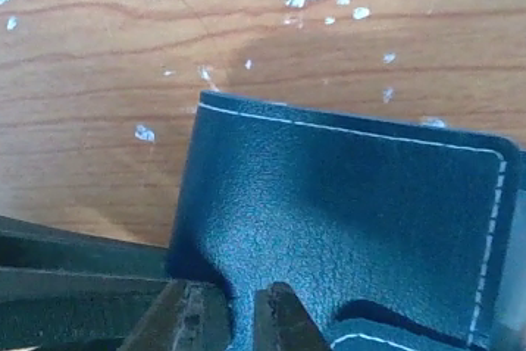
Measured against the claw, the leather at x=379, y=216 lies right.
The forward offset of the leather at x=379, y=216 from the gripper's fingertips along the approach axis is 25 millimetres.
